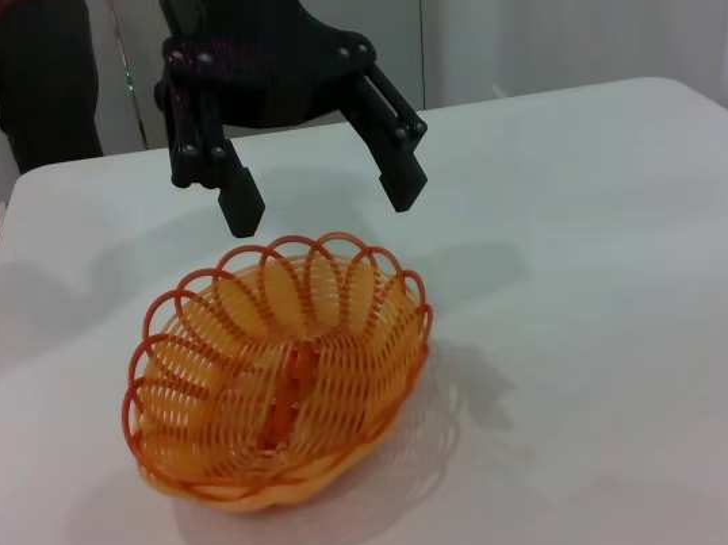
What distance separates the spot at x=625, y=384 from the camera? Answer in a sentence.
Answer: The spot at x=625, y=384 sits 43.5 cm from the camera.
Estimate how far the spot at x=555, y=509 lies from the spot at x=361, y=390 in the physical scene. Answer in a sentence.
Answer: Measured in 3D, the distance from the spot at x=361, y=390 to the spot at x=555, y=509 is 11.2 cm.
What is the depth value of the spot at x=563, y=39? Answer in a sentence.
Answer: Seen from the camera, the spot at x=563, y=39 lies at a depth of 118.0 cm.
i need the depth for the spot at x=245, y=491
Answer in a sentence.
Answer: The distance from the camera to the spot at x=245, y=491 is 32.7 cm.
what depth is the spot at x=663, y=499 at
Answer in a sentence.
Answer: The z-distance from the camera to the spot at x=663, y=499 is 36.9 cm.
